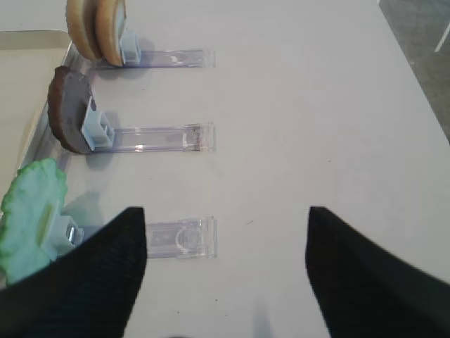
Determine how far the end effector tips are from the lettuce leaf @ x=31, y=212. Roughly is fine.
21 cm.
